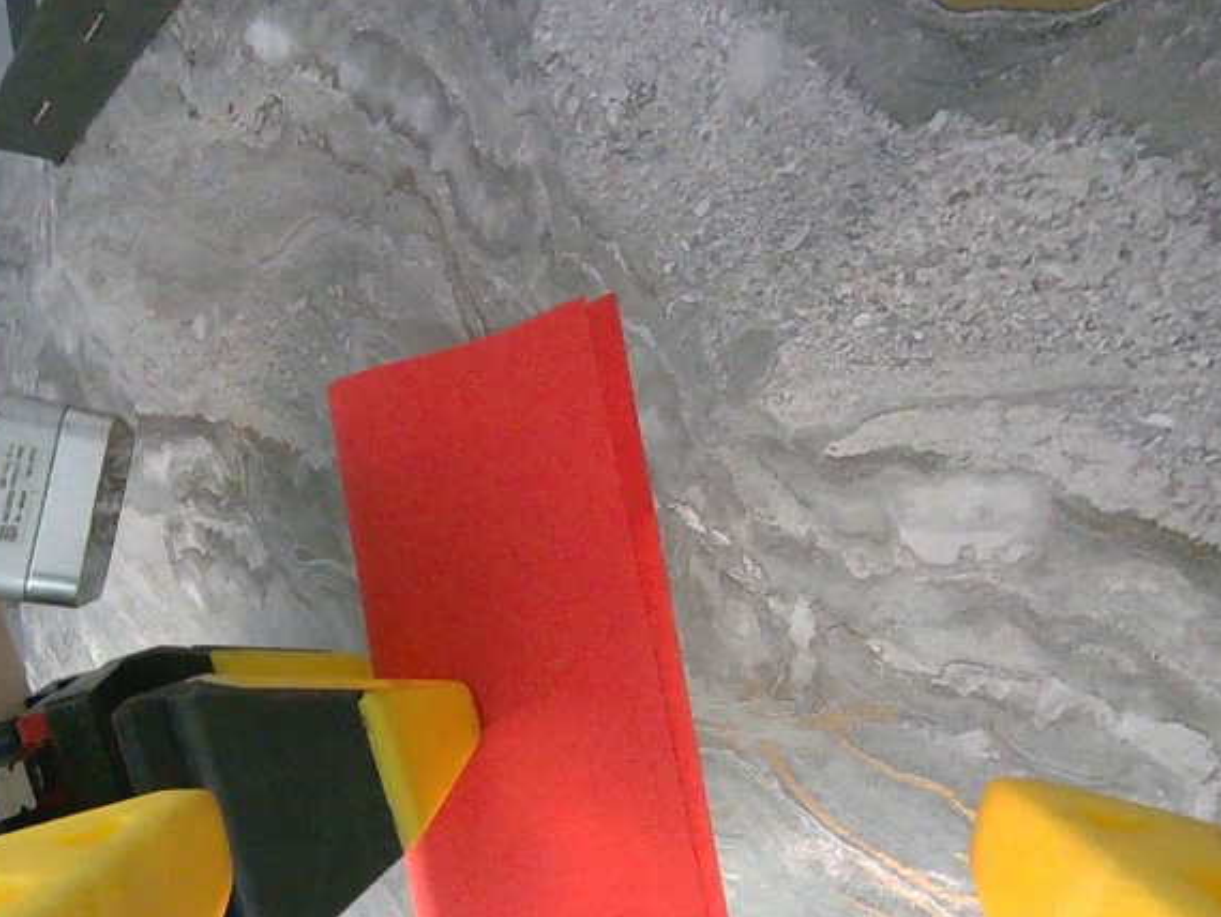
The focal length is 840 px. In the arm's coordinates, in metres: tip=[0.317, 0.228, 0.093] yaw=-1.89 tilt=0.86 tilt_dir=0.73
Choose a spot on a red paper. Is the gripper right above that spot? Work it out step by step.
Red paper: at (568, 883)
Going straight down, the gripper lands at: (905, 687)
Gap right in the image ~ -0.081 m
Gap up in the image ~ -0.061 m
Image right, in the arm's axes = (cos(yaw), sin(yaw)) = (cos(-1.89), sin(-1.89)) = (-0.314, -0.949)
Image up, in the arm's axes = (-sin(yaw), cos(yaw)) = (0.949, -0.314)
Move = gap right * image right + gap up * image up = -0.081 * (-0.314, -0.949) + (-0.061) * (0.949, -0.314) = (-0.032, 0.096) m
Goal = tip + move = (0.317, 0.228) + (-0.032, 0.096) = (0.285, 0.324) m
Length of the move = sqrt((-0.032)**2 + 0.096**2) = 0.101 m
Lined up (within 0.02 m)? 0.101 >= 0.02, so no
